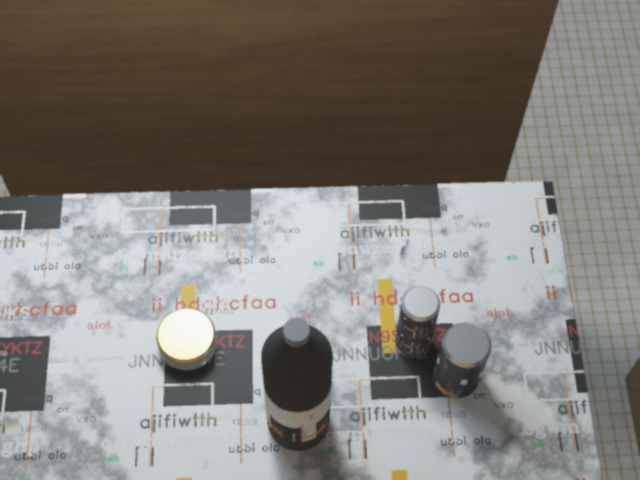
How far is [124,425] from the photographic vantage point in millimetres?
1508

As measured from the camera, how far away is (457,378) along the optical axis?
1465 mm

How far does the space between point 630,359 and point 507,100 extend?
0.911m

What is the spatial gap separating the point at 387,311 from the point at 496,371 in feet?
0.592

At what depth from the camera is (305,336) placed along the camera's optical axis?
123.7cm

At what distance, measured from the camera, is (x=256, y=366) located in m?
1.552

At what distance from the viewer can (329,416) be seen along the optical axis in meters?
1.466

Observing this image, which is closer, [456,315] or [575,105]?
[456,315]

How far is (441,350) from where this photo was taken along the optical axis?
4.768 ft

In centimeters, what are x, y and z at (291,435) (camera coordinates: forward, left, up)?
(143.6, 3.8, -26.0)

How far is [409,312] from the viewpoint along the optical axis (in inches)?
57.02

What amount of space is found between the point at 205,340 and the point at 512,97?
2.401ft

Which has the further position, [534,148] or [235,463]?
[534,148]

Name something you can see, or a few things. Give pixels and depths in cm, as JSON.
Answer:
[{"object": "can", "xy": [417, 321], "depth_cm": 144.9}]

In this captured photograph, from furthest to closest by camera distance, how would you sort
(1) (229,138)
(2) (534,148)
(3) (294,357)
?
1. (2) (534,148)
2. (1) (229,138)
3. (3) (294,357)

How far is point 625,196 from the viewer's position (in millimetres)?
2748

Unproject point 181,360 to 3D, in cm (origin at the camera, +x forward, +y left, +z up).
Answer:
(152.0, 19.5, -17.0)

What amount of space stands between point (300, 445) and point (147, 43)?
695 mm
